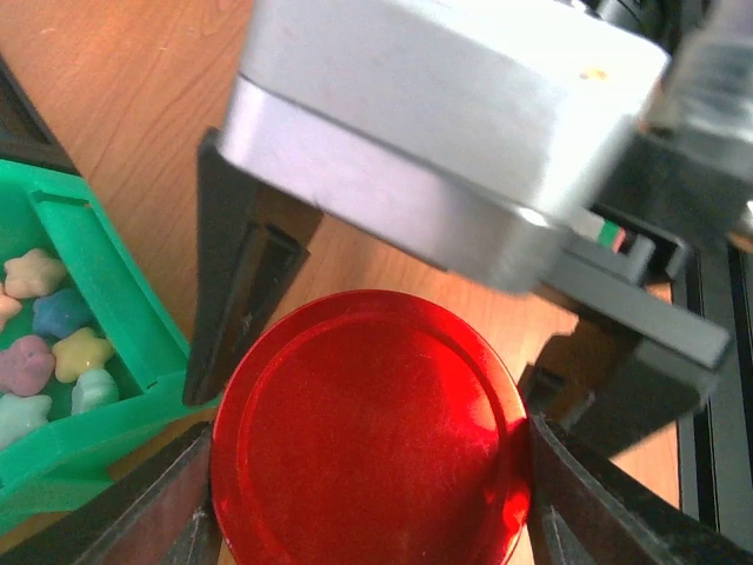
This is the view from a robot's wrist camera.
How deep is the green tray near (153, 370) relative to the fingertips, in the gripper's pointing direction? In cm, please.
5.5cm more.
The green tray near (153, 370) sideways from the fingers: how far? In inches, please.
About 2.9in to the left, I think.
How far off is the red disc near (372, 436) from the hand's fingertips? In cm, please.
It's 1.0cm.
